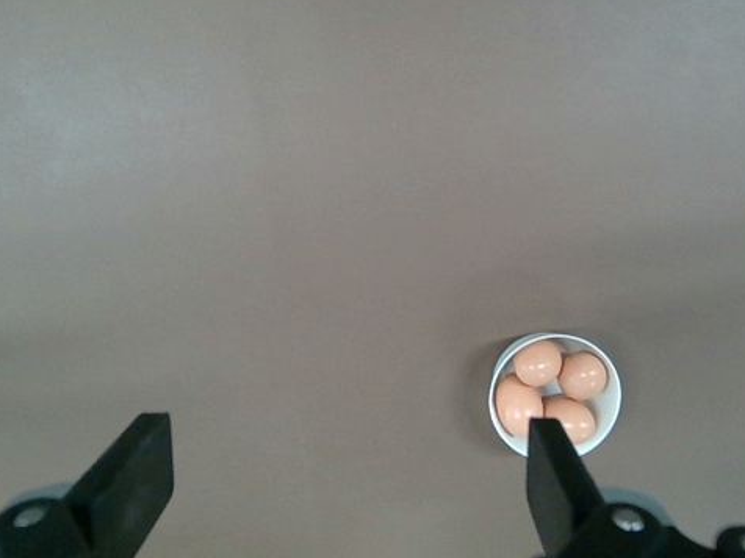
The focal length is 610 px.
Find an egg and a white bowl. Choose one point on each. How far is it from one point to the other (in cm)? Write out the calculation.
Egg: at (518, 402), depth ≈ 53.1 cm
White bowl: at (604, 407), depth ≈ 54.0 cm
Difference in the image plane ≈ 7.9 cm
Depth difference = 54.0 - 53.1 = 0.9 cm
Distance = √(difference in the image plane² + depth difference²) = √(7.9² + 0.9²) = 8.0 cm
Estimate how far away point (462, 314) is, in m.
0.569
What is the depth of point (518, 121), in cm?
55.1
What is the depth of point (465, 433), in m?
0.581
